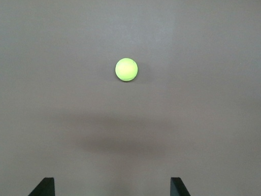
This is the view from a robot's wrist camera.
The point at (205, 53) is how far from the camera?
The depth is 608 millimeters.
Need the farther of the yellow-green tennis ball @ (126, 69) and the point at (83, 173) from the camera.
Looks like the point at (83, 173).
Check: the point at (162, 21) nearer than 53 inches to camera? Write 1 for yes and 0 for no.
1
